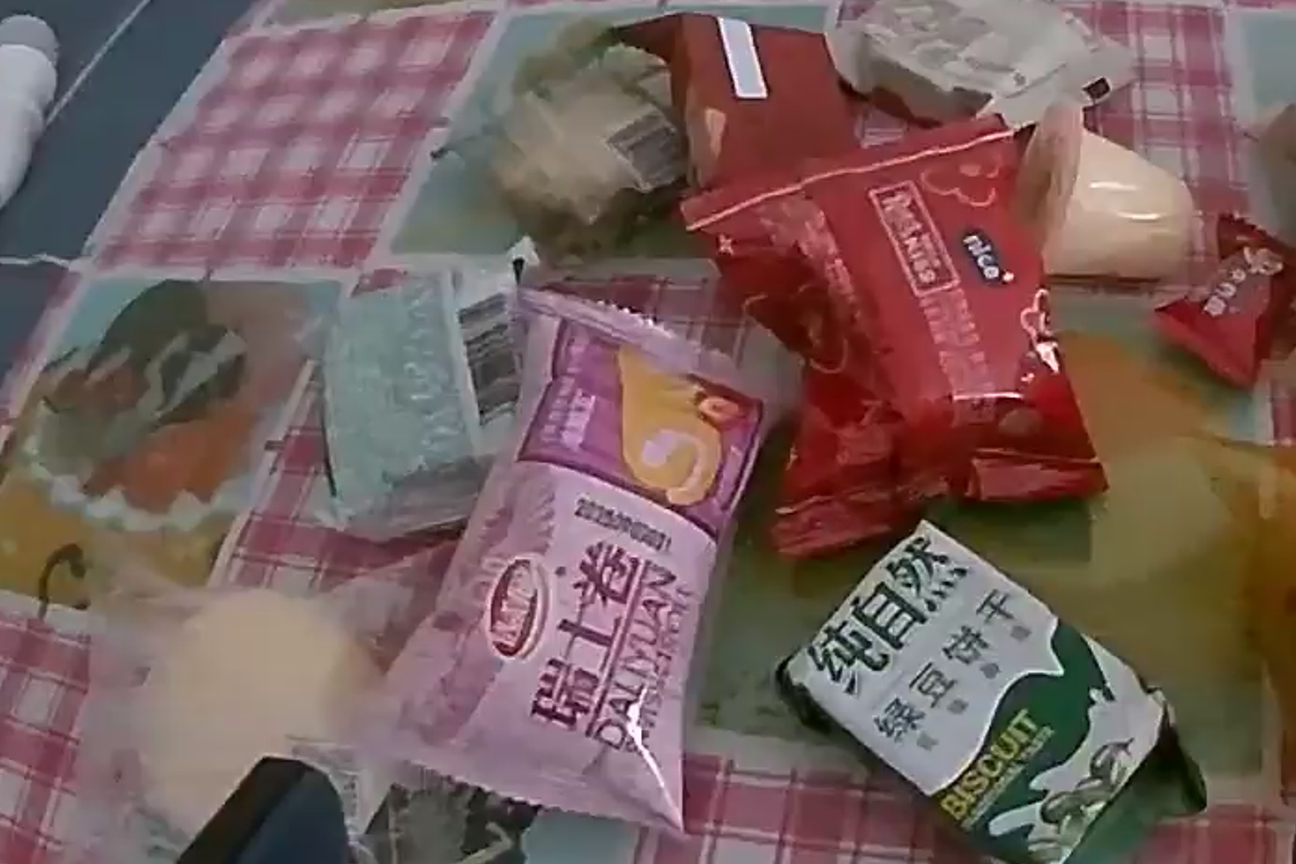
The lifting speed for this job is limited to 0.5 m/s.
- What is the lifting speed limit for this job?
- The lifting speed limit is 0.5 m/s.
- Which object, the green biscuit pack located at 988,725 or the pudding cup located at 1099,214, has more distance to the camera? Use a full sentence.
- For the green biscuit pack located at 988,725 versus the pudding cup located at 1099,214, the deeper object is the pudding cup.
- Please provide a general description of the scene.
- A number of individually wrapped snacks are scattered across a surface with a checked and pictorial pattern. They include a pink packet labelled Daliyuan, a shiny packet labelled "nice", and a white and green packet. Part of a dark object, possibly a gripper finger, is visible at the bottom edge.
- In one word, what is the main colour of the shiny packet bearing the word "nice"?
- Red
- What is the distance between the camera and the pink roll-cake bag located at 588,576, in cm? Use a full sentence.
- The camera's distance to the pink roll-cake bag located at 588,576 comes out to 20.6 cm.
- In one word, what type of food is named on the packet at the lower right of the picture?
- Biscuit
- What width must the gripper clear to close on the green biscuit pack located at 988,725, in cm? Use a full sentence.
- The real-world width of the green biscuit pack located at 988,725 is close to 4.1 cm.
